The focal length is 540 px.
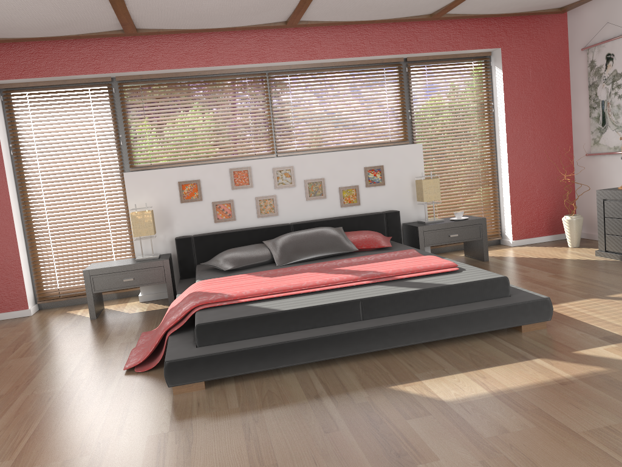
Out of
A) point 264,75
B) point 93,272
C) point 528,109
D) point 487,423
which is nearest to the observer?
point 487,423

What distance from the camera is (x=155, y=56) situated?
4936mm

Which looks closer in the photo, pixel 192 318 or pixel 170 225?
pixel 192 318

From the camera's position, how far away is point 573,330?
121 inches

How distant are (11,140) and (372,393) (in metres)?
4.21

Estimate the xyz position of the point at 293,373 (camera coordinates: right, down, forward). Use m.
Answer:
(-0.09, 0.74, 2.86)

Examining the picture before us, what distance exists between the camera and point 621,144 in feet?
17.1

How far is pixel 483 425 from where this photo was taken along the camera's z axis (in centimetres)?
210

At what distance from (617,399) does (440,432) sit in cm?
77

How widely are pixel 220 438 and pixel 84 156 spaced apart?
3.67 meters

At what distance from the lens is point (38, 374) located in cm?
327

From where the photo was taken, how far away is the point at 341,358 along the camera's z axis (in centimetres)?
300

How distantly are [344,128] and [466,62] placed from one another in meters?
1.53

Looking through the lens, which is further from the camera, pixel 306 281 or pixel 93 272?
pixel 93 272

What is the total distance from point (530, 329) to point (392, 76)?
3312mm

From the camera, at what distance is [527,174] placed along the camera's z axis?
5.82m

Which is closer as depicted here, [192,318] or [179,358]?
[179,358]

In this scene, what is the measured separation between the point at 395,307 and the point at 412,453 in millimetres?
1179

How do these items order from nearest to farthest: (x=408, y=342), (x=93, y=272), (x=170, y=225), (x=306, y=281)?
(x=408, y=342), (x=306, y=281), (x=93, y=272), (x=170, y=225)

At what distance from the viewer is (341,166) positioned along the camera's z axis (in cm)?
529

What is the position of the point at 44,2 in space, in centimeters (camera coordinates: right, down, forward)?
(-178, -154, 358)

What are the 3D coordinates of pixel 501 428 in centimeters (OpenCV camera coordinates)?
(73, 75, 207)

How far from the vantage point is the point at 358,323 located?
298 centimetres
